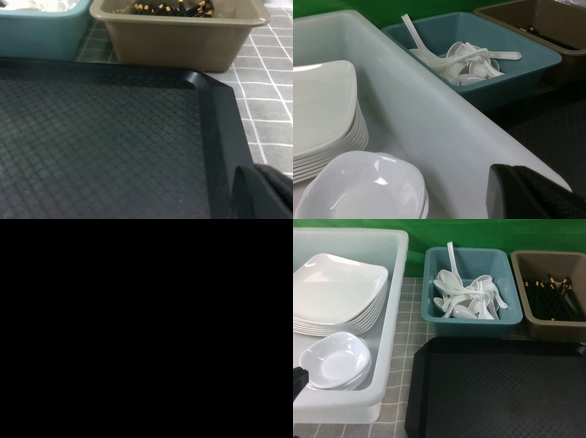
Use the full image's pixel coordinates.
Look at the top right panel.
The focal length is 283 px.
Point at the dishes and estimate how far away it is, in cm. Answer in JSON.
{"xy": [365, 187], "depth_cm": 34.5}
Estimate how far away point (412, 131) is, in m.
0.384
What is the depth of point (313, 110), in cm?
44.3
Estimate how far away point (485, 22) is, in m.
0.625
